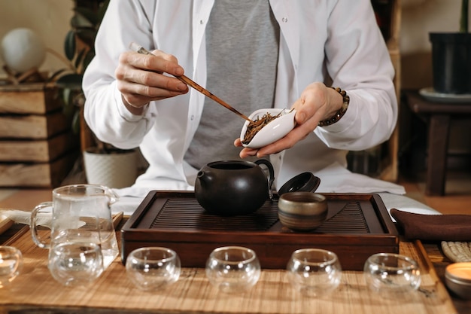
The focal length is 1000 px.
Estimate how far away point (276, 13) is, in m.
1.726
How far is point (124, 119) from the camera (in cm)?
165.1
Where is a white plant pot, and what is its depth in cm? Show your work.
Location: (111, 168)
Opposite edges: (84, 166), (137, 169)
Apparent span = √((137 - 84)² + (169 - 166)²) = 53 px
Real span ≈ 15.1 cm
Depth = focal length · real span / apparent span = 1000 · 15.1 / 53 = 284.9 cm
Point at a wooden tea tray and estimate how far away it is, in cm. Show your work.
Location: (259, 229)
Opposite edges: (123, 227), (396, 233)
Apparent span = √((396 - 123)² + (233 - 227)²) = 273 px
Real span ≈ 34.8 cm
Depth = focal length · real span / apparent span = 1000 · 34.8 / 273 = 127.5 cm
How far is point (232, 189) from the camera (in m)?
1.297
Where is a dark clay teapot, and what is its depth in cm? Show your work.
Location: (233, 187)
Opposite edges: (195, 193), (274, 178)
Apparent span = √((274 - 195)² + (193 - 178)²) = 80 px
Real span ≈ 10.5 cm
Depth = focal length · real span / apparent span = 1000 · 10.5 / 80 = 131.2 cm
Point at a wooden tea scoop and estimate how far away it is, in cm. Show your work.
Location: (192, 83)
Opposite edges: (129, 44), (251, 120)
Apparent span = √((251 - 129)² + (120 - 44)²) = 144 px
Real span ≈ 21.2 cm
Depth = focal length · real span / apparent span = 1000 · 21.2 / 144 = 147.2 cm
